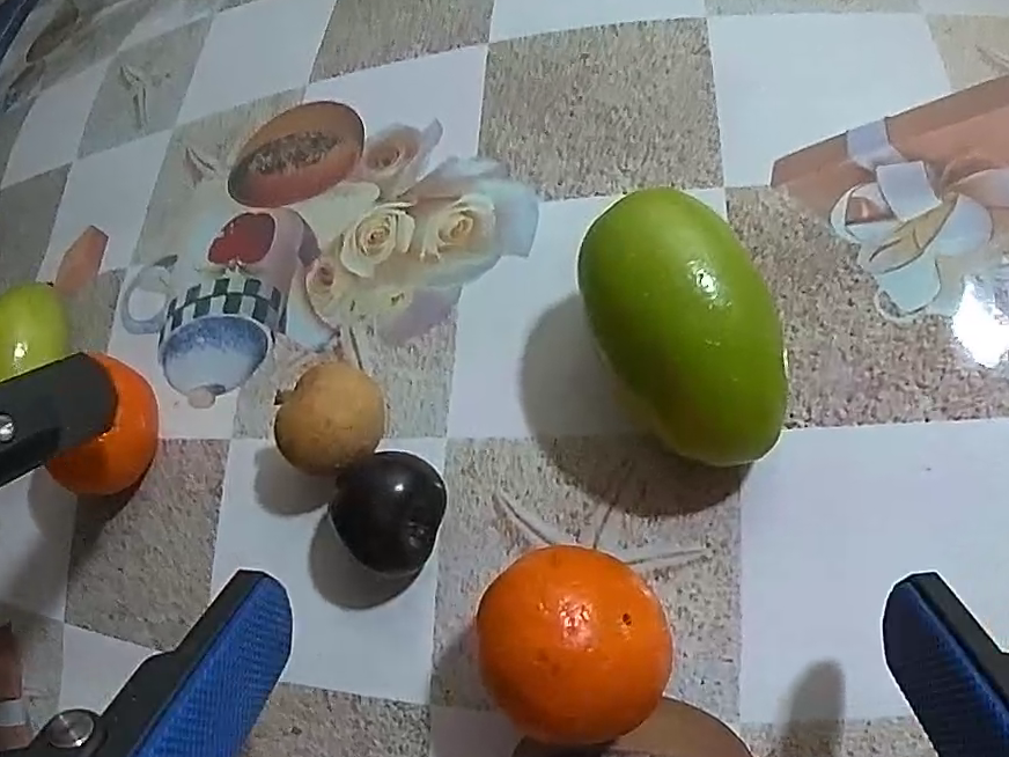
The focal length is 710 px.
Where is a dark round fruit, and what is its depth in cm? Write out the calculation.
Position in the image: (389, 501)
Opposite edges: (367, 568), (406, 452)
Span in pixels = √((406 − 367)² + (568 − 452)²) = 122 px
True span ≈ 2.6 cm
Distance from the camera = focal length × true span / span in pixels = 710 × 2.6 / 122 = 15.1 cm
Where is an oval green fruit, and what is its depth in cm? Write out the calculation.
Position in the image: (678, 308)
Opposite edges: (620, 199), (758, 458)
Span in pixels = √((758 − 620)² + (458 − 199)²) = 293 px
True span ≈ 5.6 cm
Distance from the camera = focal length × true span / span in pixels = 710 × 5.6 / 293 = 13.6 cm
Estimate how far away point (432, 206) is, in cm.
18.7
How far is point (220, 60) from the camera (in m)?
0.24
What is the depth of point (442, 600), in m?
0.15
